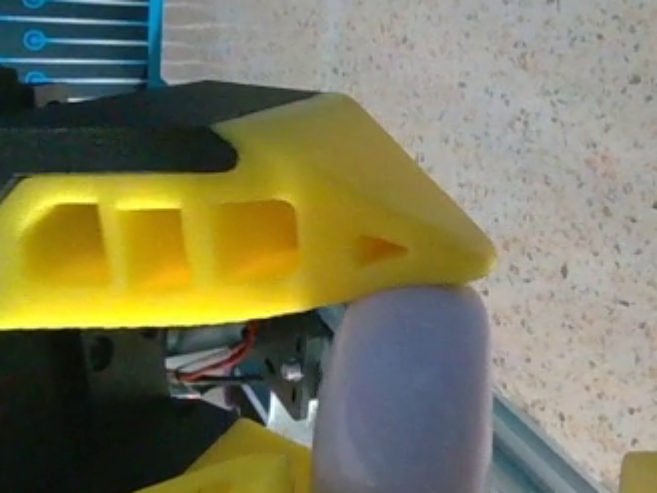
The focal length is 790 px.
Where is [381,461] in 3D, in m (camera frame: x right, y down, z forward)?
(0.006, 0.024, 0.090)

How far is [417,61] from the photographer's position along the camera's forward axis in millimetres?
338

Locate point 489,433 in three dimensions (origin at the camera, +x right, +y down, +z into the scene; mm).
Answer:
(19, 23, 94)

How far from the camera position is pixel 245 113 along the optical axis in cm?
10.1

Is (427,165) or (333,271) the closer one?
(333,271)

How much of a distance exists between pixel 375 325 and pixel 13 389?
0.245 ft

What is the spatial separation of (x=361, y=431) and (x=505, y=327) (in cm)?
22.2

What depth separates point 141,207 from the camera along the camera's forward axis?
3.87 inches

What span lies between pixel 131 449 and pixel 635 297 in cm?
15.9

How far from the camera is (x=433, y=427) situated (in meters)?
0.090

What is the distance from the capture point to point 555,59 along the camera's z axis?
0.854ft

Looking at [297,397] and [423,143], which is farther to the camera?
[297,397]

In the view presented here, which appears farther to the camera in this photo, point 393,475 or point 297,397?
point 297,397

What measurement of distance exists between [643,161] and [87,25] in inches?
24.22

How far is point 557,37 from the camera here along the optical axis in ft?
0.847

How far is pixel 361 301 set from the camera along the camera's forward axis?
9.9 cm

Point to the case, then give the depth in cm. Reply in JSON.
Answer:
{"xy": [403, 471], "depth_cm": 8.9}

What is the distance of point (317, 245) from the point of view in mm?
98
